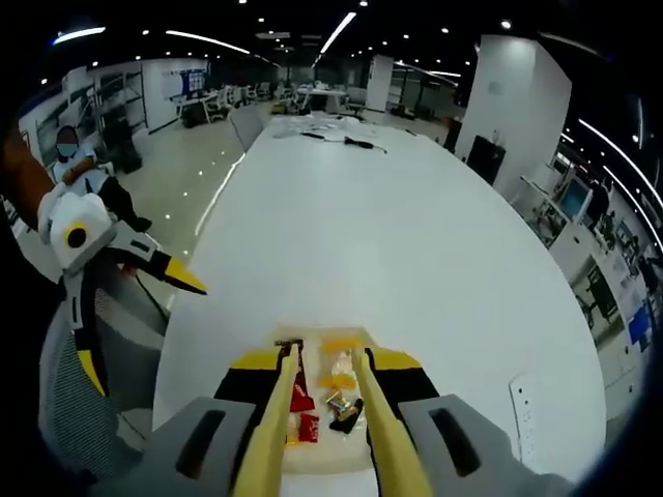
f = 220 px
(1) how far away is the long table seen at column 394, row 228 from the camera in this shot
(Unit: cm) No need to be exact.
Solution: 50cm
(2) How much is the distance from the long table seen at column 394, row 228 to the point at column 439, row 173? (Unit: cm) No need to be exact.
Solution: 56cm
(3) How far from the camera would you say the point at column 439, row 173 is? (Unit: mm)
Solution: 839mm
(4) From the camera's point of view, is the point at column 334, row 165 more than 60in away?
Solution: No
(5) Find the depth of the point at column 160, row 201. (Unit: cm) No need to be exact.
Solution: 204cm
